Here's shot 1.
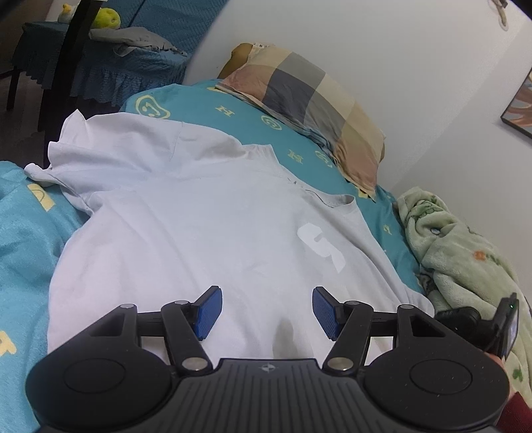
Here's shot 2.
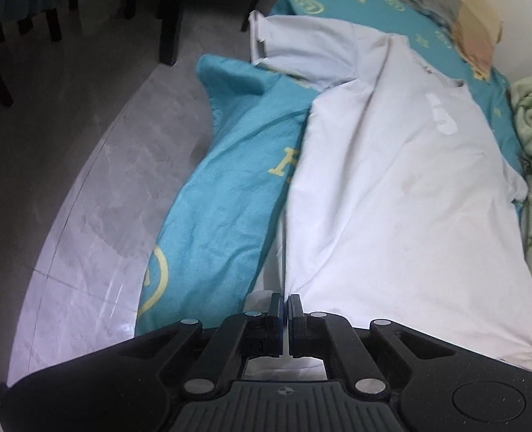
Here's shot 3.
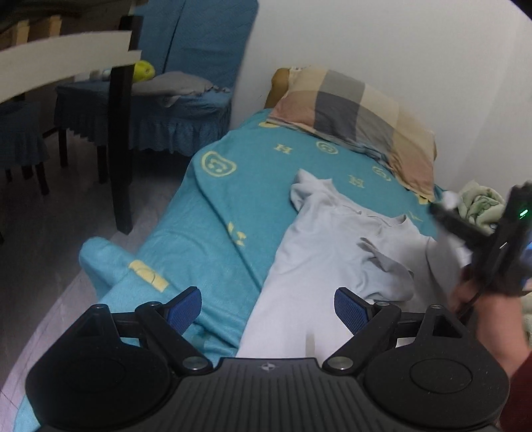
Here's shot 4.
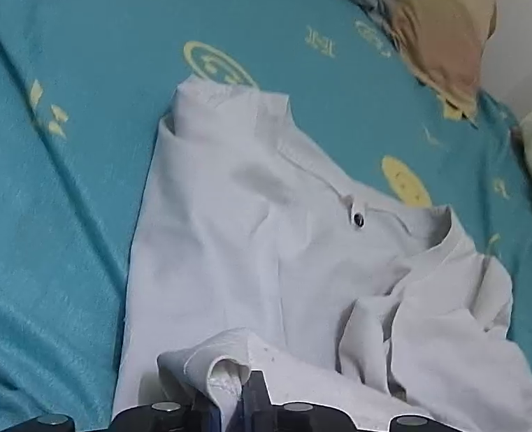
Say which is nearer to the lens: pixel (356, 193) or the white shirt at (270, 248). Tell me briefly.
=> It's the white shirt at (270, 248).
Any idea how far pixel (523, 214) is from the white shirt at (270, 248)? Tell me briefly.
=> They're about 0.594 m apart.
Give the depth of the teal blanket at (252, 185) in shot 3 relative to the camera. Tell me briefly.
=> Depth: 0.444 m.
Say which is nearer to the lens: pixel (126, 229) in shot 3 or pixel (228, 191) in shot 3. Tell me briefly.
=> It's pixel (228, 191) in shot 3.
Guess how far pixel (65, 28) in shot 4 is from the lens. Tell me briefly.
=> Approximately 0.334 m.
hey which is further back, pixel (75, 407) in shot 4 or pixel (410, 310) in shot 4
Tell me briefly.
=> Pixel (410, 310) in shot 4 lies farther out.
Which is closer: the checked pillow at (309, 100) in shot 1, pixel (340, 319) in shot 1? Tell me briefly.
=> That would be pixel (340, 319) in shot 1.
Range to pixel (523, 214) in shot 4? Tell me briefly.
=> Around 0.721 m.
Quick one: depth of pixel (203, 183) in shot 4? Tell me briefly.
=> Its depth is about 0.260 m.
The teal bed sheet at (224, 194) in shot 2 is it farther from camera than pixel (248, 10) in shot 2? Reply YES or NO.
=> NO
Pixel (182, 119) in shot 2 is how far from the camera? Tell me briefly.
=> Close to 0.755 m.
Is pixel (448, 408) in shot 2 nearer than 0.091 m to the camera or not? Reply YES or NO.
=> YES
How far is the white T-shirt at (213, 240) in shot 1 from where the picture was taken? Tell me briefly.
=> The depth is 0.228 m.
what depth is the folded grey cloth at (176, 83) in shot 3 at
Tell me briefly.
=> 0.767 m from the camera.
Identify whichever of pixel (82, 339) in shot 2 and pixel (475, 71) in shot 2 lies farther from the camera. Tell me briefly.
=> Looks like pixel (475, 71) in shot 2.
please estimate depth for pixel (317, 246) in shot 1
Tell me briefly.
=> 0.329 m, roughly.
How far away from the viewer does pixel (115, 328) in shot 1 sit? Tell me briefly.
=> Its depth is about 0.077 m.
